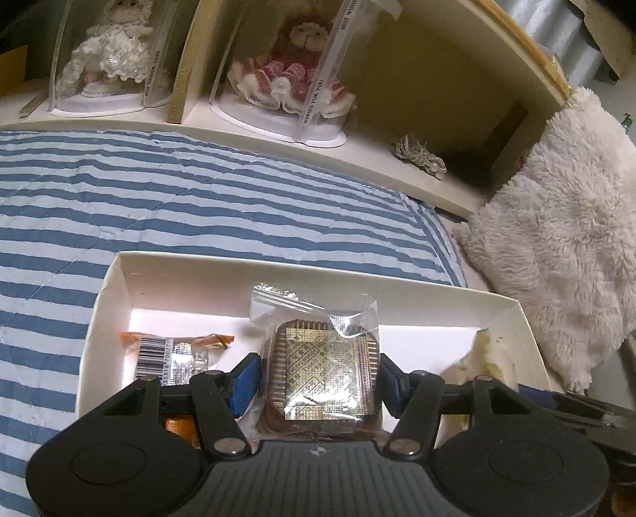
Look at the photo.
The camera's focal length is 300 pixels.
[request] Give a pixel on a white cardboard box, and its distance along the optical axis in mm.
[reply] (278, 274), 158 mm
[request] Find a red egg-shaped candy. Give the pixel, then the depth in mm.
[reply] not in frame
